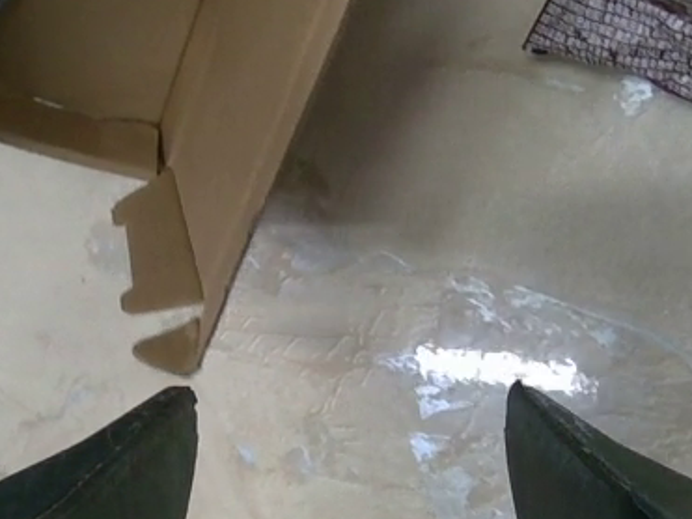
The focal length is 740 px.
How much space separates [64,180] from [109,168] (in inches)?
2.25

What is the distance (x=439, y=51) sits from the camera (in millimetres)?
206

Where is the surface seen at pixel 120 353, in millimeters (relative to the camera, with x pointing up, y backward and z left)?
(-39, -302, 93)

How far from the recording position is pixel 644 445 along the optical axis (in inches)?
7.24

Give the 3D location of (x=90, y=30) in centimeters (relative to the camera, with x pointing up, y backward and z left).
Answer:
(7.5, -24.7, 8.4)

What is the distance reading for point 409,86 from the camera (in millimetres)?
213

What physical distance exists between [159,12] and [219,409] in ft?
0.461

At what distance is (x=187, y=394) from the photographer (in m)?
0.141

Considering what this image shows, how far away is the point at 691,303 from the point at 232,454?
170 millimetres

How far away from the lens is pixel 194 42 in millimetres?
253

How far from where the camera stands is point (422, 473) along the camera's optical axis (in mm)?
224

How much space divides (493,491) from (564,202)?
86 millimetres

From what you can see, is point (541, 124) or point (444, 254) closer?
point (541, 124)

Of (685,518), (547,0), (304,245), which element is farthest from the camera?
(304,245)

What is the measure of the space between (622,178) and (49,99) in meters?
0.190

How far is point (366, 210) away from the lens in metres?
0.225

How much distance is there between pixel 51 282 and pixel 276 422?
13.4 cm

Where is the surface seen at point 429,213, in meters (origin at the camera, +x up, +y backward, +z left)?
(0.013, -0.213, -0.024)

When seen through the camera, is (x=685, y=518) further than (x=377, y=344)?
No

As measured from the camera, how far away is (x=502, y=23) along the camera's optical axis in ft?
0.639

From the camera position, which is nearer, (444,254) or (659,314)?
(659,314)

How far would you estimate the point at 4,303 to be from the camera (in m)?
0.348

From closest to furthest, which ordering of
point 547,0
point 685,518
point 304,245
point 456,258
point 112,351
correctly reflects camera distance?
point 685,518, point 547,0, point 456,258, point 304,245, point 112,351
